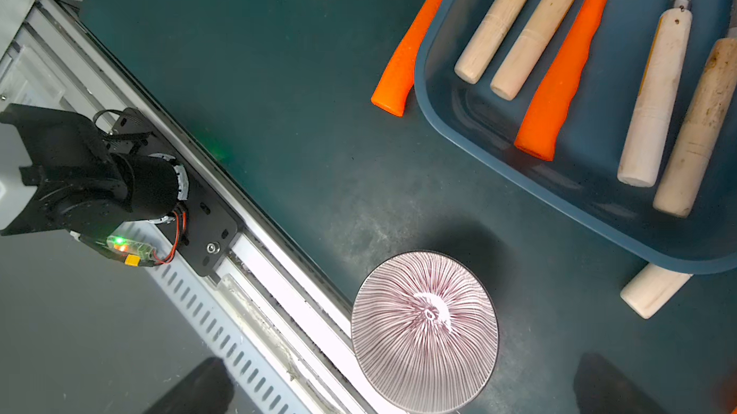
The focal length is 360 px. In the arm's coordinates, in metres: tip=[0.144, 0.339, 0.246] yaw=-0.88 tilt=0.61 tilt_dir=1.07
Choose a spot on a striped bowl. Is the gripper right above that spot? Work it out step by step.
Striped bowl: at (423, 334)
Going straight down, the gripper lands at: (453, 273)
Error right in the image: about -0.030 m
Error up in the image: about -0.053 m
Image right, in the arm's axes = (cos(yaw), sin(yaw)) = (cos(-0.88), sin(-0.88)) = (0.637, -0.771)
Image up, in the arm's axes = (-sin(yaw), cos(yaw)) = (0.771, 0.637)
Move = error right * image right + error up * image up = -0.030 * (0.637, -0.771) + (-0.053) * (0.771, 0.637) = (-0.060, -0.011) m
Goal = tip + move = (0.144, 0.339) + (-0.060, -0.011) = (0.084, 0.328) m
Distance to move = sqrt((-0.060)^2 + (-0.011)^2) = 0.061 m
Lined up (within 0.02 m)? 0.061 >= 0.02, so no
